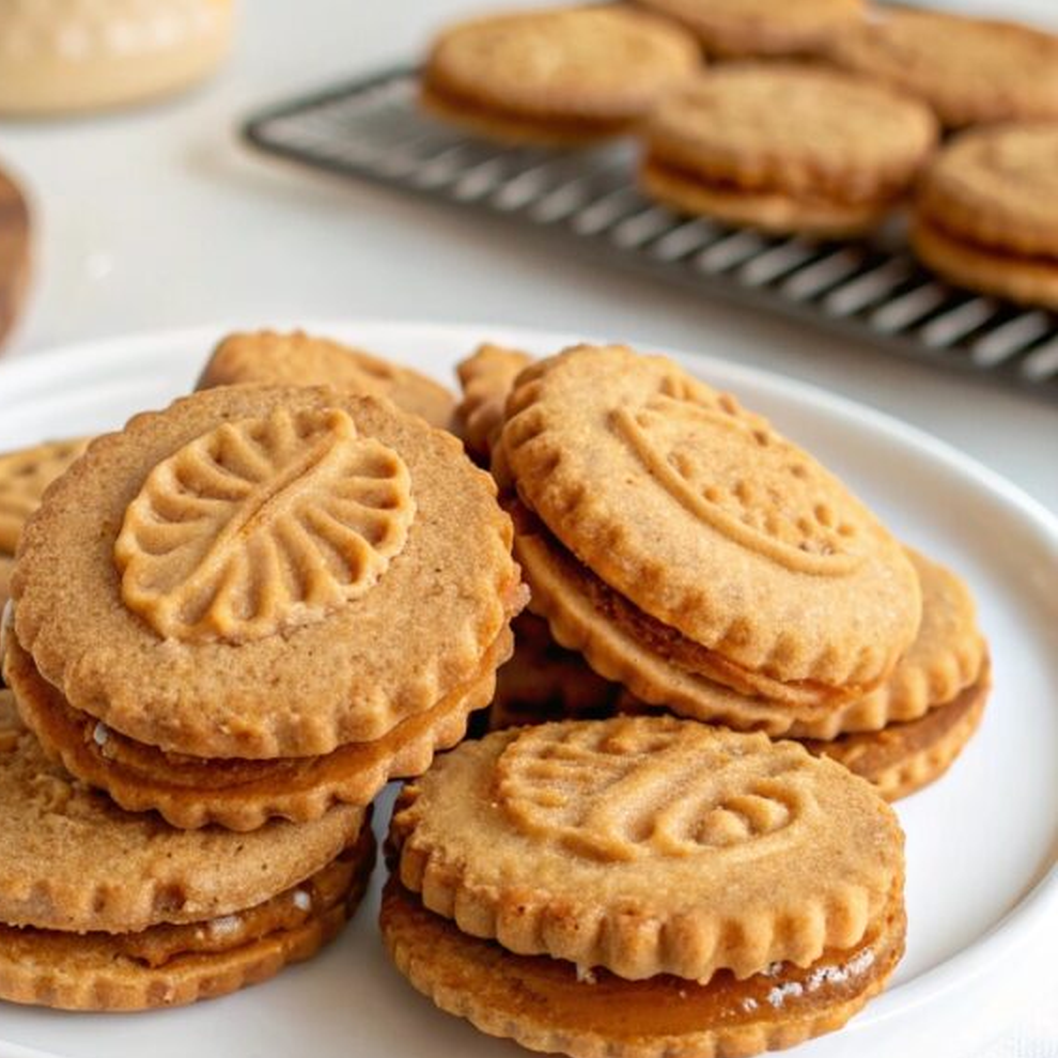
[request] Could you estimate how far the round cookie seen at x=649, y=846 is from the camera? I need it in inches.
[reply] about 14.8in
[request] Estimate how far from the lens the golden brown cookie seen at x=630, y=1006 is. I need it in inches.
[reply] about 14.5in
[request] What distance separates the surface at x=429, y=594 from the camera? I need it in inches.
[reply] about 15.2in
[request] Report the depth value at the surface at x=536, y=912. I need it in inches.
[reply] about 14.5in
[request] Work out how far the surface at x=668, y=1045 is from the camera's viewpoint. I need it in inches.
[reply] about 14.4in
